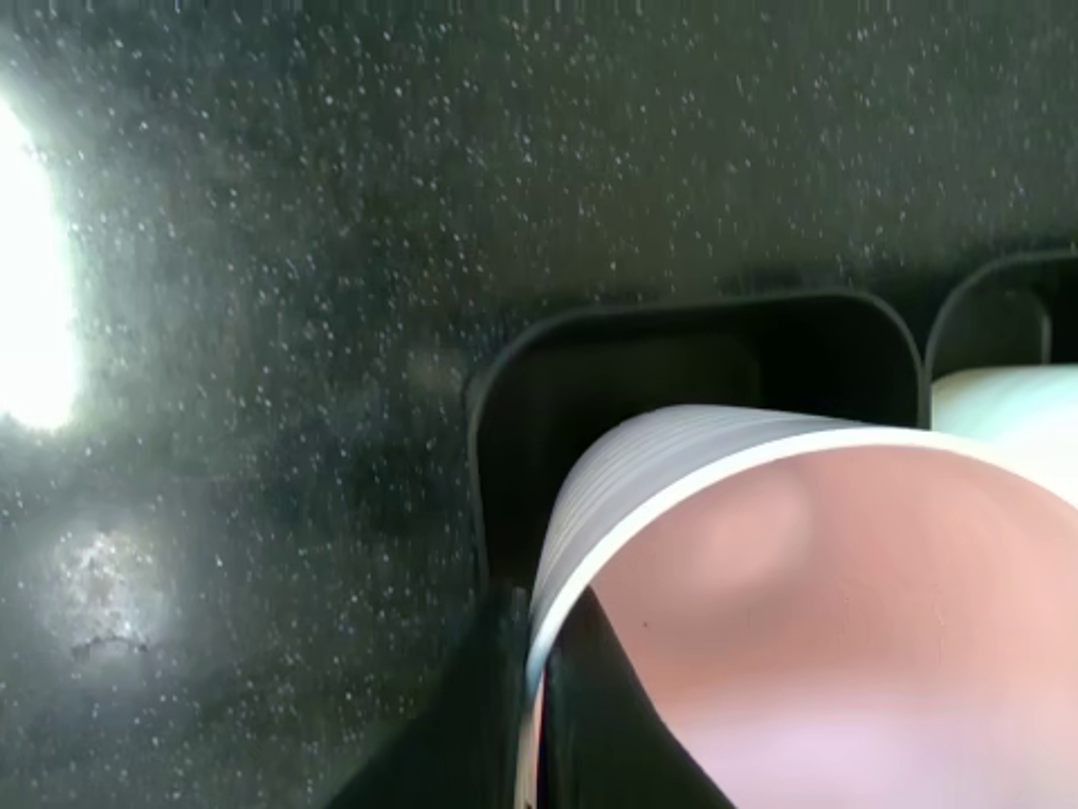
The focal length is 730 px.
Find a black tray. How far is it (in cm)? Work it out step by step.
Pixel: (809, 351)
Endpoints: (475, 479), (887, 310)
Size in the image = √((887 - 475)² + (479 - 310)²) = 445 px
Actual size ≈ 9.0 cm
Depth = focal length · actual size / size in the image = 730 · 9.0 / 445 = 14.8 cm
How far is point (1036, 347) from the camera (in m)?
0.198
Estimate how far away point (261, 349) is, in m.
0.151
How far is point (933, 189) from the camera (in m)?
0.185
